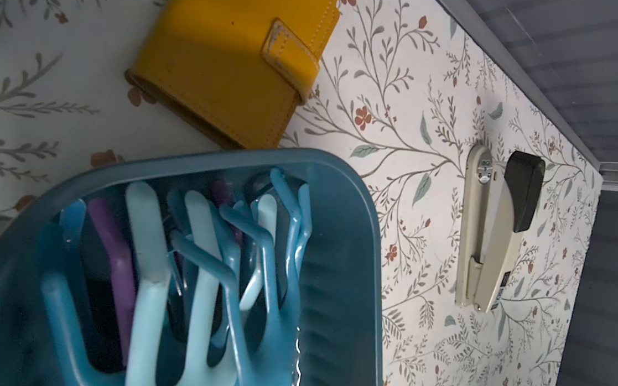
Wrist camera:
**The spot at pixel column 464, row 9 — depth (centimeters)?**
34.5 cm

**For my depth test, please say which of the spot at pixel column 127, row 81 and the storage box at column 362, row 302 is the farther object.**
the storage box at column 362, row 302

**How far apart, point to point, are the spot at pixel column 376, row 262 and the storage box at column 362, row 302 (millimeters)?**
26 mm

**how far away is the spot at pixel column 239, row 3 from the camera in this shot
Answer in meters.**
0.187 m

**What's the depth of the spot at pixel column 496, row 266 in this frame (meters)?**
0.338 m

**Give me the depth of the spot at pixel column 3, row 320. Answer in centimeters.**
11.4 cm

